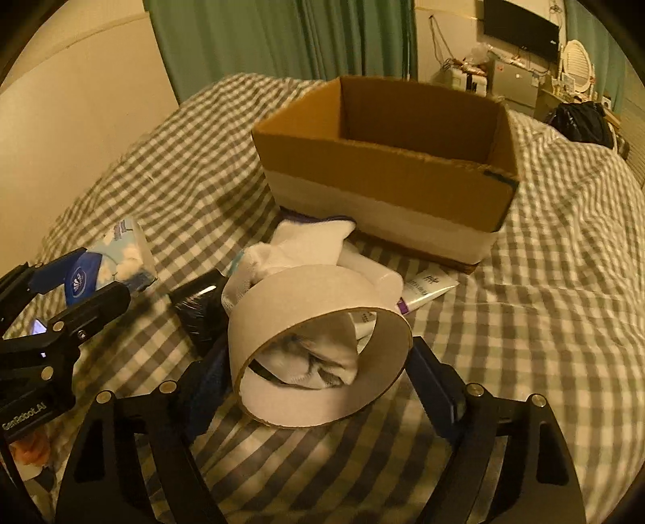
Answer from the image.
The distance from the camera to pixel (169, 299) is 15.1 centimetres.
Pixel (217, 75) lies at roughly 77.6 centimetres from the camera.
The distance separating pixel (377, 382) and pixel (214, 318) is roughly 10.7 centimetres.
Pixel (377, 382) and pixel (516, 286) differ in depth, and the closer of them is pixel (377, 382).
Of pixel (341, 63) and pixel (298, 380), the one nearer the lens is pixel (298, 380).
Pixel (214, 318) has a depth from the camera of 14.9 centimetres.
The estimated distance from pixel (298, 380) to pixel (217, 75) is 121.7 centimetres.
